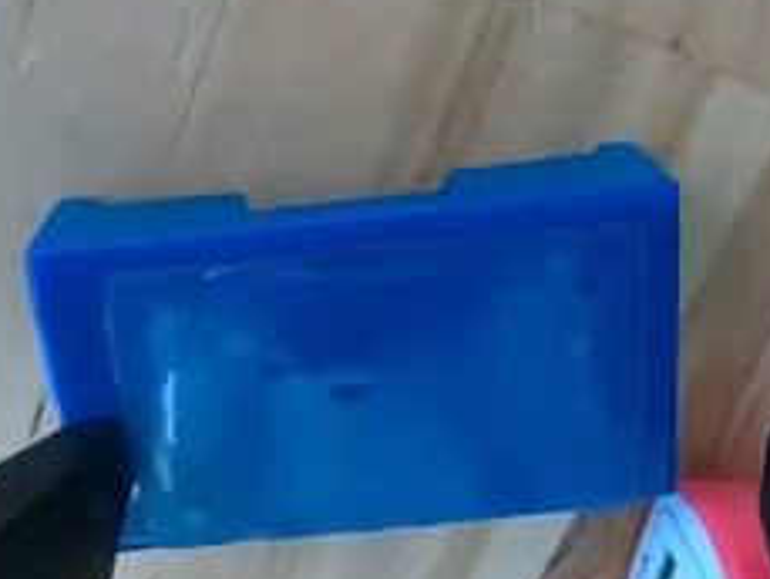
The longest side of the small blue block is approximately 6 cm.
